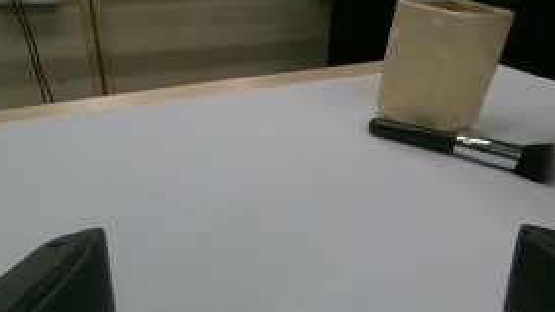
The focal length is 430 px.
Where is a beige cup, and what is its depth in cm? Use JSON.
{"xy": [450, 32], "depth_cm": 34.7}
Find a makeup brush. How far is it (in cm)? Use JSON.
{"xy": [540, 161], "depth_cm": 33.9}
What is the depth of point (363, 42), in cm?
133.1
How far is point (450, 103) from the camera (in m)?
0.382
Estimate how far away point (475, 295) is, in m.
0.232
